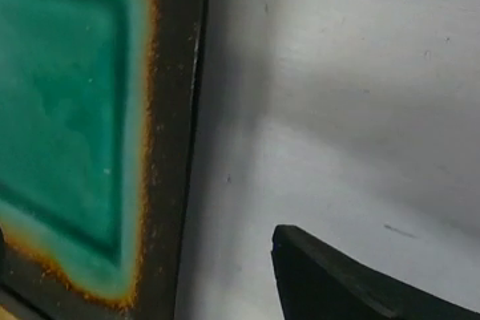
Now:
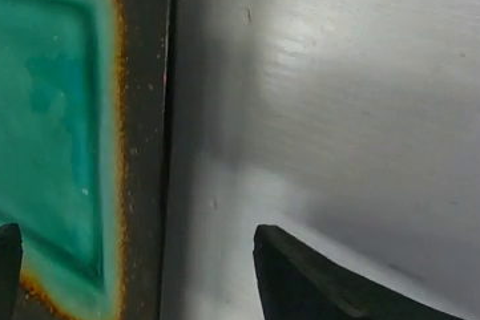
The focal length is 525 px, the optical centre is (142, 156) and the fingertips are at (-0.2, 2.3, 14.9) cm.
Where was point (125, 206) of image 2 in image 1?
[148, 179]
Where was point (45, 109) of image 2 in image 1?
[72, 95]
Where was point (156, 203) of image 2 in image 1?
[181, 172]
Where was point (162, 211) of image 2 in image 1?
[186, 180]
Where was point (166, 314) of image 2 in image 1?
[181, 283]
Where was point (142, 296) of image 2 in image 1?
[161, 262]
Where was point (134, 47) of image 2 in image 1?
[166, 32]
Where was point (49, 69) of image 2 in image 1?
[79, 57]
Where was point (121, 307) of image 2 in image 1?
[137, 278]
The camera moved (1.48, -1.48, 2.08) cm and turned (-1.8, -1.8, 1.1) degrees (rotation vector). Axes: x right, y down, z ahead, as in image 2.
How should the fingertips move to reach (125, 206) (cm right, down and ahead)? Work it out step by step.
Same point in image 1: (148, 179)
Lens distortion: small
Corrected for the turn = (148, 179) rotated by (1.8, 1.8, -1.1) degrees = (165, 162)
Disparity in y = 162 − 206 = -44 px
Pixels from centre = 162 − 156 = 6 px
Depth = (focal length × move down − pixels from centre × move ahead) / disparity = (525 × (-1.48) − 6 × 2.08) / (-44) = (-777 − 12.48) / (-44) = -789.48 / (-44) = 17.9 cm
Right of the camera = (x − centre x) × depth / focal length = (125 − 142) × 17.9 / 525 = -0.6 cm
Down from the camera = (y − centre y) × depth / focal length = (206 − 156) × 17.9 / 525 = 1.7 cm
From the fingertips = (right, down, depth) − fingertips = (-0.6, 1.7, 17.9) − (-0.2, 2.3, 14.9) = (-0.4, -0.6, 3.0) cm
Between the fingers? no
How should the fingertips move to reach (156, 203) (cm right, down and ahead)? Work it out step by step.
Same point in image 1: (181, 172)
Lens distortion: small
Corrected for the turn = (181, 172) rotated by (1.8, 1.8, -1.1) degrees = (198, 155)
Disparity in y = 155 − 203 = -48 px
Pixels from centre = 155 − 156 = -1 px
Depth = (focal length × move down − pixels from centre × move ahead) / disparity = (525 × (-1.48) − (-1) × 2.08) / (-48) = (-777 − (-2.08)) / (-48) = -774.92 / (-48) = 16.1 cm
Right of the camera = (x − centre x) × depth / focal length = (156 − 142) × 16.1 / 525 = 0.4 cm
Down from the camera = (y − centre y) × depth / focal length = (203 − 156) × 16.1 / 525 = 1.4 cm
From the fingertips = (right, down, depth) − fingertips = (0.4, 1.4, 16.1) − (-0.2, 2.3, 14.9) = (0.6, -0.9, 1.2) cm
Between the fingers? maybe
